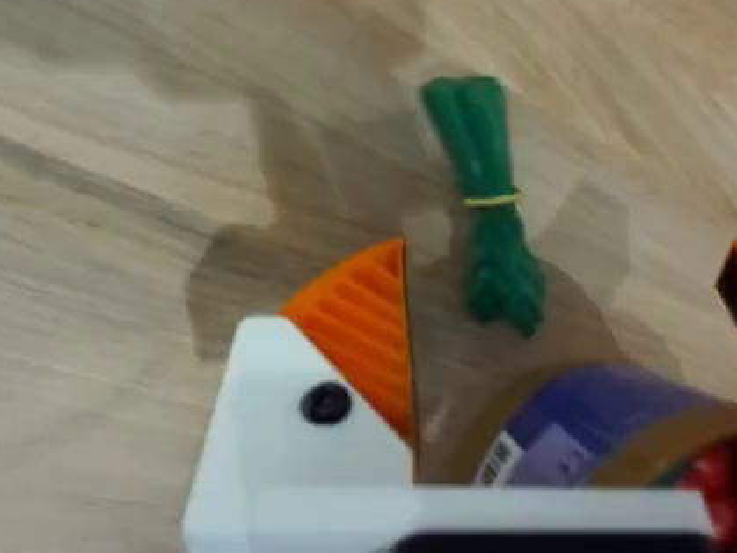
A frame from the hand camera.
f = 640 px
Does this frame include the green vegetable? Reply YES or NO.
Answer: YES
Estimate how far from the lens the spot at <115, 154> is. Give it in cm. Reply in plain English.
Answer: The camera is 21.6 centimeters from the spot at <115, 154>.
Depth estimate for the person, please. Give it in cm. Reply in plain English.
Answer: No person in view, so I can't say.
